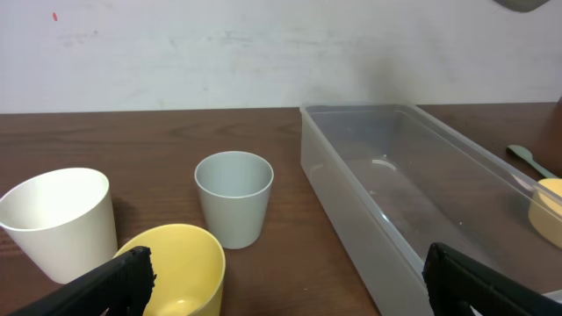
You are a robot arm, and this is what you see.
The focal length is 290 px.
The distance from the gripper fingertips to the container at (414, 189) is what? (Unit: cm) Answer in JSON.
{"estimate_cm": 37.8}
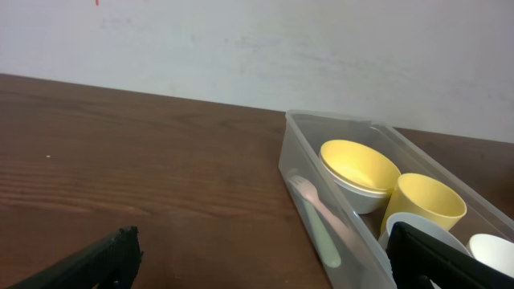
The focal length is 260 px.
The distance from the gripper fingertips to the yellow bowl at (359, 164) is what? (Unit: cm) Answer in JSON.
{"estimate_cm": 37.0}
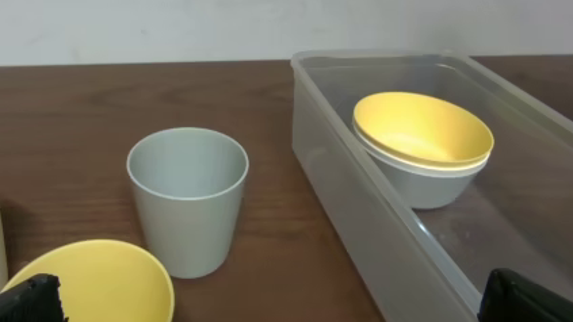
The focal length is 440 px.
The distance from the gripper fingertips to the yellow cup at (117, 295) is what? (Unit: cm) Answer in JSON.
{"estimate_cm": 16.4}
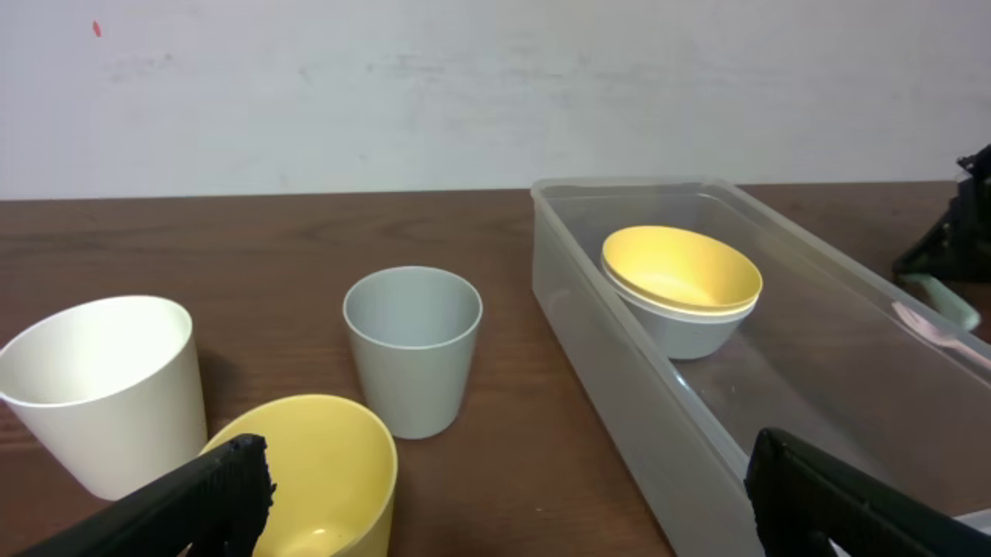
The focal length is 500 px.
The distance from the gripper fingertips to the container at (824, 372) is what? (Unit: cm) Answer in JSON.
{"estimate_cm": 34.4}
